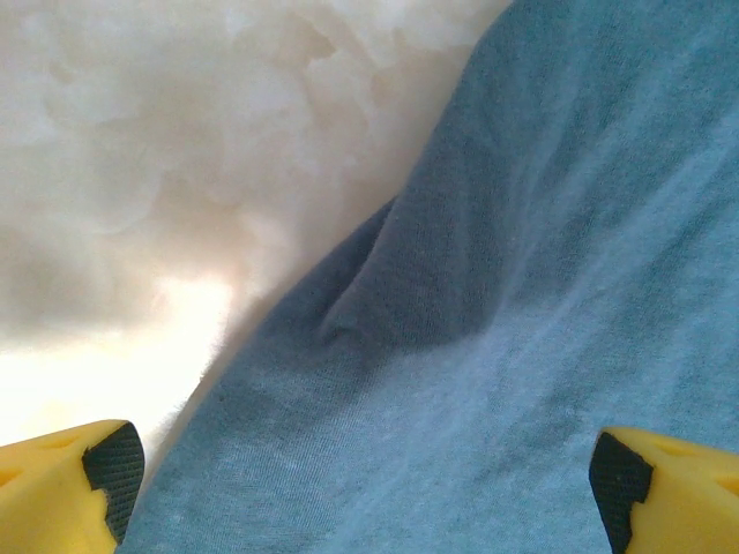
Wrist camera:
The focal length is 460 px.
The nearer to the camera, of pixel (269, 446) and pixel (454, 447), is pixel (269, 446).
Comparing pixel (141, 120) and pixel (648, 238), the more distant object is pixel (648, 238).
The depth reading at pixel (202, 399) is 0.129 meters.
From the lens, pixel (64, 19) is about 0.099 meters away.
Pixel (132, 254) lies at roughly 0.115 meters from the camera.
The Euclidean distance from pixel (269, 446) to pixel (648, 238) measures 0.128 meters.
